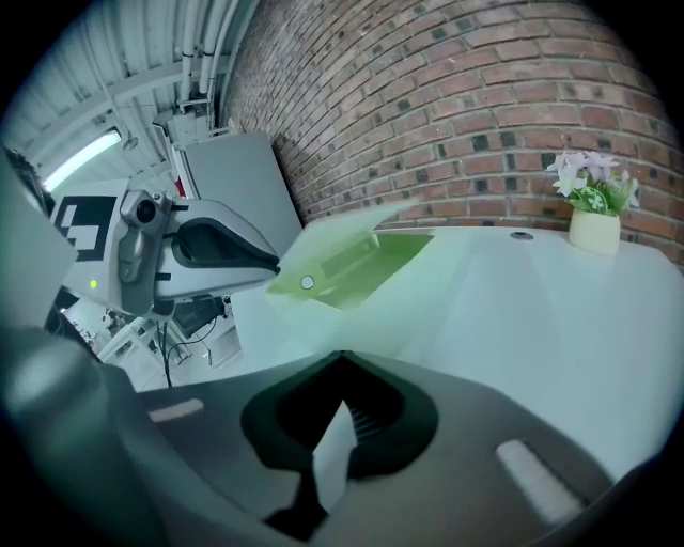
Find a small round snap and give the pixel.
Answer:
[309, 281]

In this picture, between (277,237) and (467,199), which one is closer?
(467,199)

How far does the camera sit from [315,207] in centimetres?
93.8

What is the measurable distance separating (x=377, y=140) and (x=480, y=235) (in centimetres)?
46.2

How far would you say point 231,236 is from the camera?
0.398 ft

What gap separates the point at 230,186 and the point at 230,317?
186.8cm

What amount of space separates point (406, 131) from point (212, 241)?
23.50 inches

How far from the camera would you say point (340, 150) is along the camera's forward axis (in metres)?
0.60

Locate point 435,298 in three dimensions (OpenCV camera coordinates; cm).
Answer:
(13.8, 3.7, 21.2)

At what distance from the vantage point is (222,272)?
0.11m

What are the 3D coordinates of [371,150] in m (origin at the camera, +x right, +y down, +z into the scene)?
(0.118, -0.459, 0.510)

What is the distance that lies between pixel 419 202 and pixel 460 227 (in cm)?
16.3

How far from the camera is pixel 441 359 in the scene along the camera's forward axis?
0.451ft

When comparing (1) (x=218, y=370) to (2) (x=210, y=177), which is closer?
(2) (x=210, y=177)

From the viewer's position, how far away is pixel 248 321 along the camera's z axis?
1.085 feet

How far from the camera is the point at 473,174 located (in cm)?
33.2

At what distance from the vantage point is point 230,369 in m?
1.15

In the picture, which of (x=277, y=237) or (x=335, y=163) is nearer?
(x=335, y=163)
